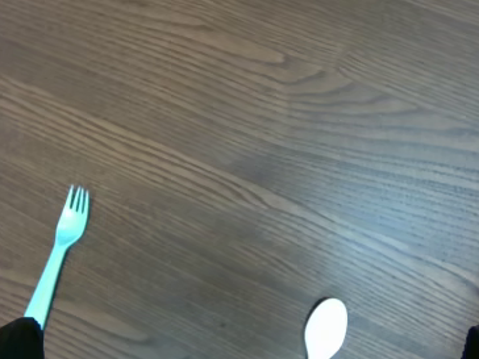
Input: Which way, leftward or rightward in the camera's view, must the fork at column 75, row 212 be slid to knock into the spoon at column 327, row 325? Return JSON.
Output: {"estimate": "rightward"}
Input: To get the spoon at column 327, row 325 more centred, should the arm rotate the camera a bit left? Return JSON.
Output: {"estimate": "no"}
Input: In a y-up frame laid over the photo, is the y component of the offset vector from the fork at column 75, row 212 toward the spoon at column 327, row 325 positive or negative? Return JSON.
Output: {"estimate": "negative"}
